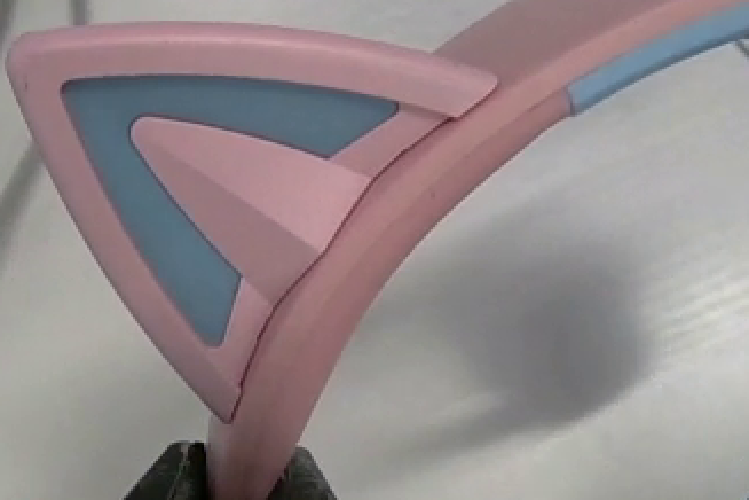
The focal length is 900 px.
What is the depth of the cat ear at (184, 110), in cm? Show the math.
Physical size ≈ 3.6 cm
Edges: (81, 28), (336, 231)
Apparent size = √((336 − 81)² + (231 − 28)²) = 326 px
Depth = focal length × physical size ÷ apparent size = 900 × 3.6 ÷ 326 = 9.9 cm
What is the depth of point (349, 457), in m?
0.291
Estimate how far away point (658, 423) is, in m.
0.291
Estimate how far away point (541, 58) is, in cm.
9.9
